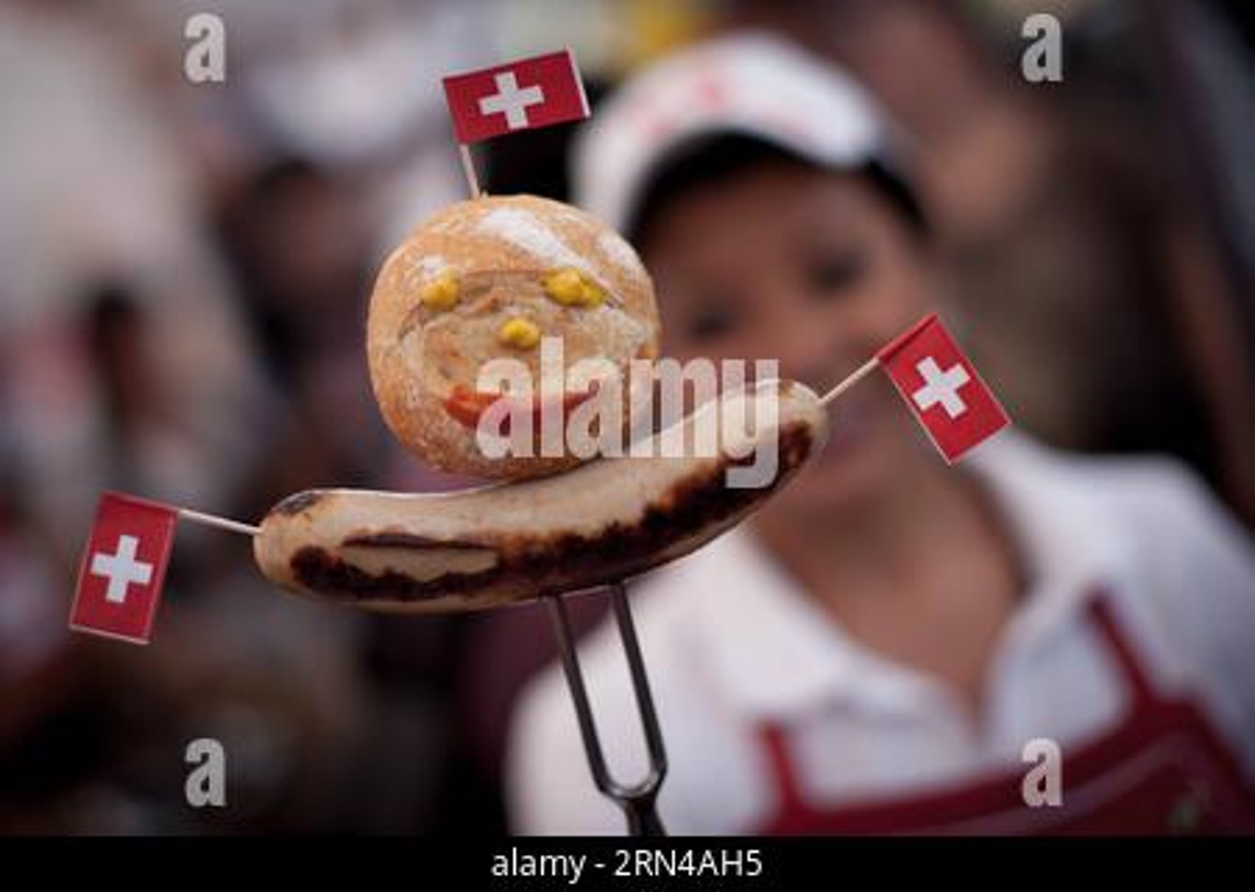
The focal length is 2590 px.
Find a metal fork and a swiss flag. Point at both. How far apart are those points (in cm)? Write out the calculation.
Metal fork: pixel (592, 745), depth: about 68.0 cm
Swiss flag: pixel (124, 567), depth: about 67.4 cm
Gap across the image: about 13.0 cm
Depth gap = 68.0 - 67.4 = 0.6 cm
Total distance = sqrt(gap across the image^2 + depth gap^2) = sqrt(13.0^2 + 0.6^2) = 13.0 cm
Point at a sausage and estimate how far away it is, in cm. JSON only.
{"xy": [534, 522], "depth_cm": 64.2}
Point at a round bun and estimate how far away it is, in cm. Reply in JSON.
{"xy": [500, 319], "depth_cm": 64.4}
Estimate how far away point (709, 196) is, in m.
0.90
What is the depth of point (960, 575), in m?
0.96
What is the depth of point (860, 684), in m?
0.92
